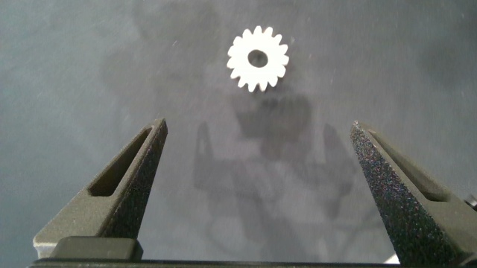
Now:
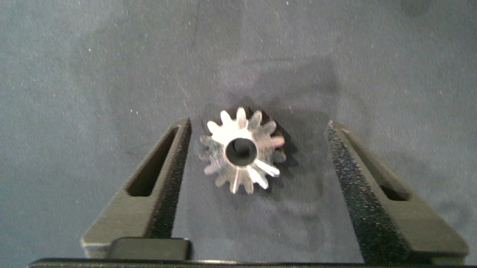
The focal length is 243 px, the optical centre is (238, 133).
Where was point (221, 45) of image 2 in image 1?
out of view
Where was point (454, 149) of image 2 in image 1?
[408, 67]
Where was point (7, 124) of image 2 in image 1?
[77, 55]
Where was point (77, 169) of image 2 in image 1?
[128, 89]
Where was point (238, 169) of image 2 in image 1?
[255, 68]
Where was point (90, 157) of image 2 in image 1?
[139, 79]
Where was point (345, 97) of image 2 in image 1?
[330, 30]
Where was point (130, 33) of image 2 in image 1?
out of view
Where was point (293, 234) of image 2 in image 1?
[293, 137]
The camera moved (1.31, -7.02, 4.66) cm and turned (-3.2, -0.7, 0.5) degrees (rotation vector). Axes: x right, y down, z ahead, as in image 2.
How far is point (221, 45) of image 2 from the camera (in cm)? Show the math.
In image 1: out of view, so can't triangulate
Depth by eye ≈ 13.2 cm
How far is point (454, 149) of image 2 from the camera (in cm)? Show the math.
In image 1: (408, 67)
Lens distortion: small
Corrected for the turn = (408, 67) rotated by (3.2, 0.7, -0.5) degrees = (415, 50)
Parallax in y = 50 - 149 = -99 px
Pixels from centre = 50 - 133 = -83 px
Depth = (focal length · move down - pixels from centre · move ahead) / parallax = (243 · (-7.02) - (-83) · 4.66) / (-99) = (-1705.86 - (-386.78)) / (-99) = -1319.08 / (-99) = 13.3 cm
